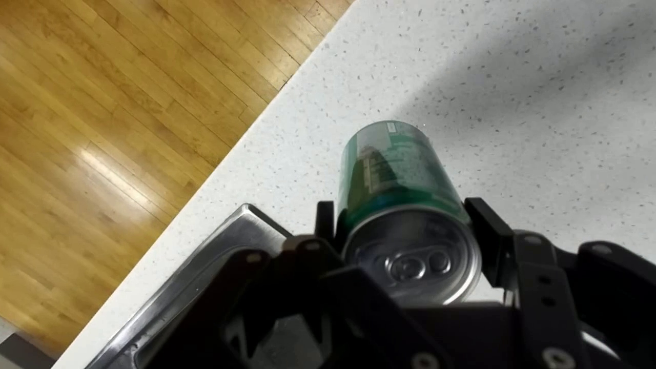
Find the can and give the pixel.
405,195
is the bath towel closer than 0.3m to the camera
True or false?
I don't see any bath towel in this image.
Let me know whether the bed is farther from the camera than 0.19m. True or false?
I don't see a bed.
